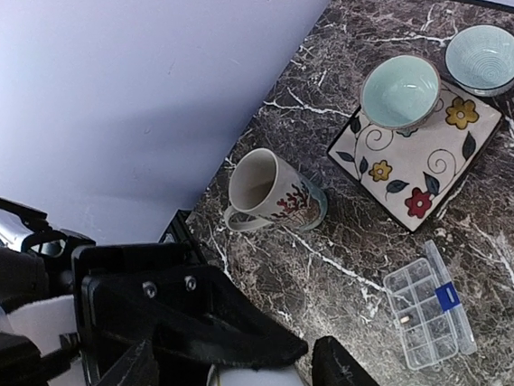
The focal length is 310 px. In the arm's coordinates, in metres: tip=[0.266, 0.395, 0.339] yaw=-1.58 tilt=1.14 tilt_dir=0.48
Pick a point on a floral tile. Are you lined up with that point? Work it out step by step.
Floral tile: at (408, 168)
Going straight down, the gripper lands at: (235, 353)
Error right in the image ≈ 0.016 m
Error up in the image ≈ 0.213 m
Image right, in the arm's axes = (cos(yaw), sin(yaw)) = (cos(-1.58), sin(-1.58)) = (-0.009, -1.000)
Image up, in the arm's axes = (-sin(yaw), cos(yaw)) = (1.000, -0.009)
Move = error right * image right + error up * image up = 0.016 * (-0.009, -1.000) + 0.213 * (1.000, -0.009) = (0.213, -0.018) m
Target = tip + move = (0.266, 0.395) + (0.213, -0.018) = (0.479, 0.377) m
Length of the move = sqrt(0.213^2 + (-0.018)^2) = 0.214 m
Lined up (within 0.02 m)? 0.214 >= 0.02, so no
